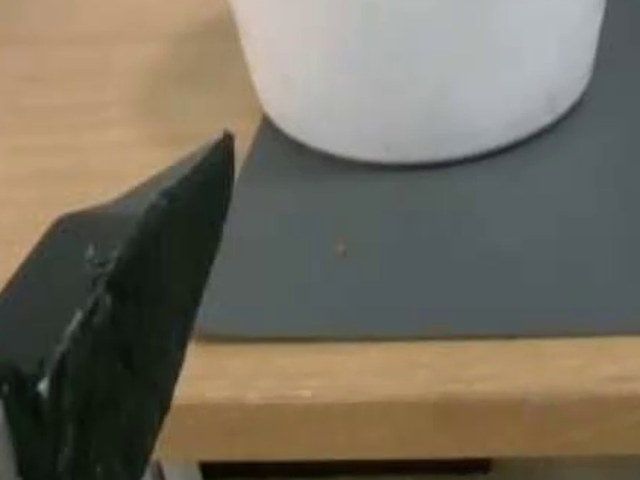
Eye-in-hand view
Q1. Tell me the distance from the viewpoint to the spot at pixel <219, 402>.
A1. 28.3 cm.

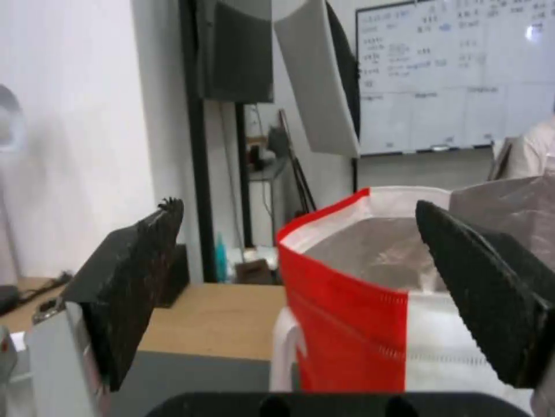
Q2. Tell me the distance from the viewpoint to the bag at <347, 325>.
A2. 19.3 cm.

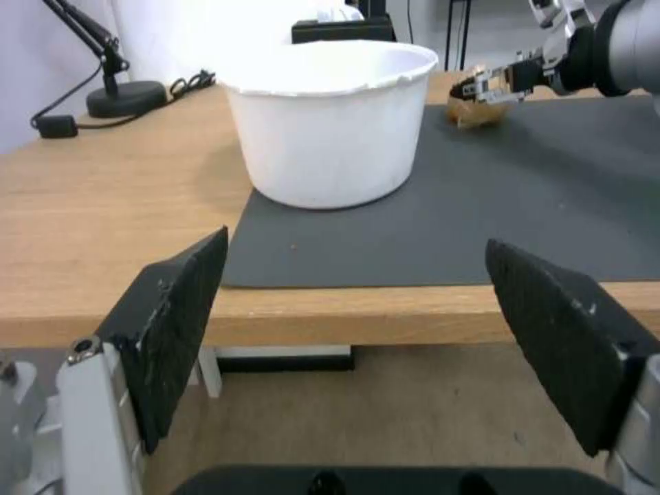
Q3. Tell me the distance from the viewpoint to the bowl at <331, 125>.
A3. 28.3 cm.

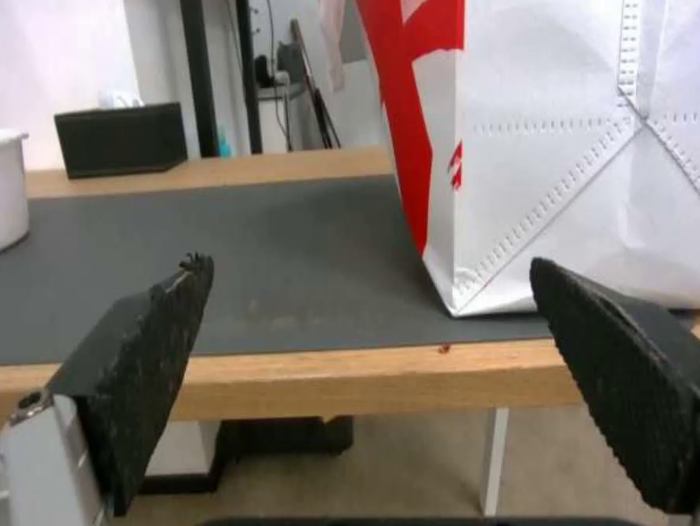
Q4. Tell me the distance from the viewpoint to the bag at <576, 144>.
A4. 23.9 cm.

